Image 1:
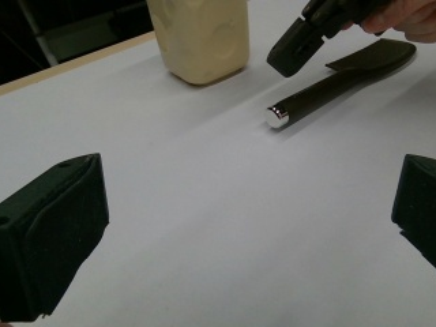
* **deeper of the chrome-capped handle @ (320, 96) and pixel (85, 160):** chrome-capped handle @ (320, 96)
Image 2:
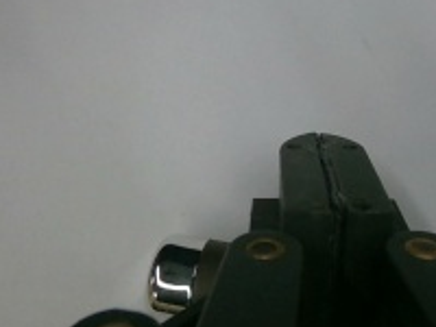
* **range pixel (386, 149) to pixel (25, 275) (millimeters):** 97
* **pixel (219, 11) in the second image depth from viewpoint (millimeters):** 138
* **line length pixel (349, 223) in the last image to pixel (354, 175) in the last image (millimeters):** 13
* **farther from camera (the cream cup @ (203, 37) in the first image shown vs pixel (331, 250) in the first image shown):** cream cup @ (203, 37) in the first image shown
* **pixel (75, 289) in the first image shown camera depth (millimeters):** 166
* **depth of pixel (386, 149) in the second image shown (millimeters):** 117
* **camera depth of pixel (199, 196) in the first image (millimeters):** 206
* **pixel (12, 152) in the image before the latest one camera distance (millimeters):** 273
